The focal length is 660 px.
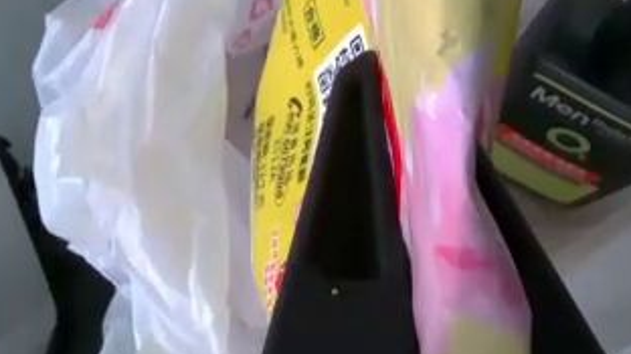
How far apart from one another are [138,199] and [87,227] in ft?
0.086

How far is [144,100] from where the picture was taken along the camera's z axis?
18.5 centimetres

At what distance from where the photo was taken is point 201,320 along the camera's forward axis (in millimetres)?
167

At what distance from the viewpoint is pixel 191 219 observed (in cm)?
17.7

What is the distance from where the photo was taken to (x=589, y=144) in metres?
0.223

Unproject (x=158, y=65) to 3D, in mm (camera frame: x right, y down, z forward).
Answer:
(-45, -32, 188)

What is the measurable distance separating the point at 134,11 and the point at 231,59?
32mm

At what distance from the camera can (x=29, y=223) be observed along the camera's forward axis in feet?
2.756

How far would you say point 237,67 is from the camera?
0.678ft

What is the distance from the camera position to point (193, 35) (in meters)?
0.193

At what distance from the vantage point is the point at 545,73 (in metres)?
0.199

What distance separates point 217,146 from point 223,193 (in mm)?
14

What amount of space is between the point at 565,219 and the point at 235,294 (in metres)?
0.171

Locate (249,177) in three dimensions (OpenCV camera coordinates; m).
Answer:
(-0.018, -0.001, 0.188)

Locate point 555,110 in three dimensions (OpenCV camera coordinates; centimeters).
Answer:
(7.9, -2.2, 21.3)

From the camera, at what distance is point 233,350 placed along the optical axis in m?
0.165
